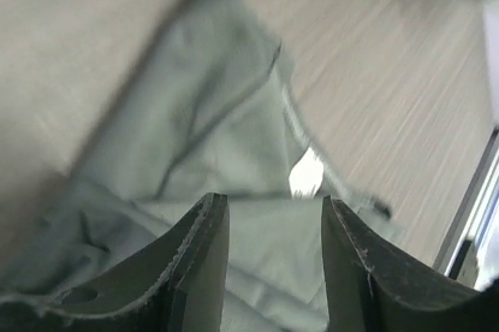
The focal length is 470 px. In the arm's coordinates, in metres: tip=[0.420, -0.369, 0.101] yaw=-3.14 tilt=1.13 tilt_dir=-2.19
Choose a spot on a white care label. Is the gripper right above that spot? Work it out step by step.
White care label: at (304, 178)
Spot straight below the gripper: (130, 182)
Offset right in the image ≈ 0.126 m
Offset up in the image ≈ -0.010 m
Image right, in the arm's axes = (cos(yaw), sin(yaw)) = (cos(-3.14), sin(-3.14)) = (-1.000, -0.002)
Image up, in the arm's axes = (-sin(yaw), cos(yaw)) = (0.002, -1.000)
Move = offset right · image right + offset up · image up = 0.126 · (-1.000, -0.002) + (-0.010) · (0.002, -1.000) = (-0.126, 0.010) m
New position = tip + move = (0.420, -0.369) + (-0.126, 0.010) = (0.294, -0.359) m
Distance to move = √((-0.126)² + 0.010²) = 0.126 m
Lined up (within 0.02 m)? 0.126 ≥ 0.02, so no
